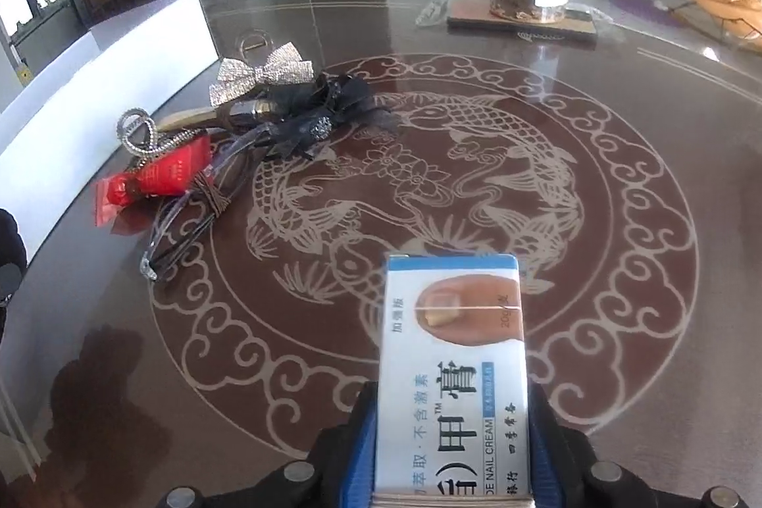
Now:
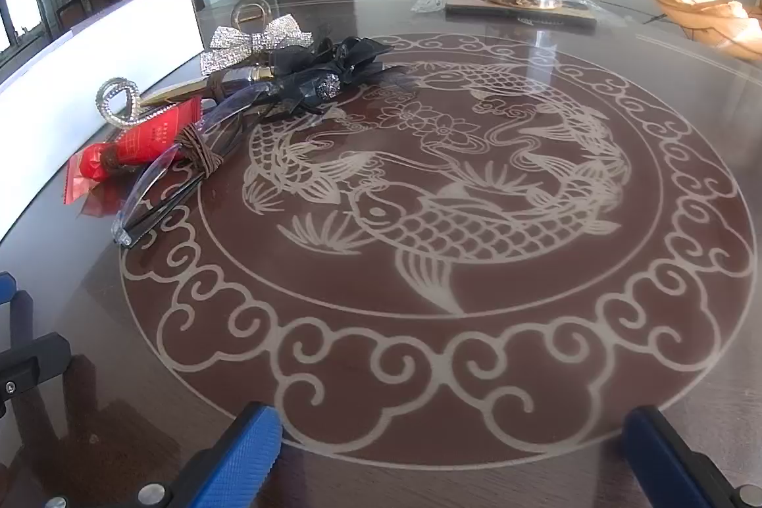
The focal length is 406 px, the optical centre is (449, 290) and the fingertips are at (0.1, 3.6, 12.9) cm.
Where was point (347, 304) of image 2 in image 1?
[320, 346]
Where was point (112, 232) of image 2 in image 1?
[140, 266]
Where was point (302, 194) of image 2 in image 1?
[293, 242]
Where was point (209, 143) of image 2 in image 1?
[218, 180]
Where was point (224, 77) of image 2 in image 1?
[231, 110]
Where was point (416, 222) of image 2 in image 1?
[379, 277]
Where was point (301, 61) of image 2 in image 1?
[298, 100]
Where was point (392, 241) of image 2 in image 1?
[358, 293]
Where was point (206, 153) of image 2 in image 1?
[215, 198]
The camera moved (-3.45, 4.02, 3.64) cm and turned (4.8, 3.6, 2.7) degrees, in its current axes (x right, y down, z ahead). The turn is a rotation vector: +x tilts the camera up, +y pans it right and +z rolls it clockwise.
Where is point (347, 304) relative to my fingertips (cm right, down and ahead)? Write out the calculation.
Match in image 1: (320, 346)
Lens distortion: small
With the camera's turn undone = (320, 346) rotated by (-4.8, -3.6, -2.7) degrees = (293, 390)
Shift in y = 390 − 304 = 86 px
Pixels from centre = 390 − 290 = 100 px
Depth = (focal length × move down − pixels from centre × move ahead) ÷ shift = (406 × 4.02 − 100 × 3.64) ÷ 86 = (1632.12 − 364) ÷ 86 = 1268.12 ÷ 86 = 14.7 cm
Right of the camera = (x − centre x) × depth ÷ focal length = (347 − 449) × 14.7 ÷ 406 = -3.7 cm
Down from the camera = (y − centre y) × depth ÷ focal length = (304 − 290) × 14.7 ÷ 406 = 0.5 cm
Offset = (right, down, depth) − fingertips = (-3.7, 0.5, 14.7) − (0.1, 3.6, 12.9) = (-3.8, -3.1, 1.8) cm
Between the fingers? no
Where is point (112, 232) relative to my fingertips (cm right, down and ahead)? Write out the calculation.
Match in image 1: (140, 266)
Lens distortion: too large to triangulate
Depth by eye ≈ 14.6 cm
Right of the camera ≈ -16.5 cm
Down from the camera ≈ -2.8 cm
Offset = (right, down, depth) − fingertips = (-16.5, -2.8, 14.6) − (0.1, 3.6, 12.9) = (-16.6, -6.4, 1.7) cm
Between the fingers? no
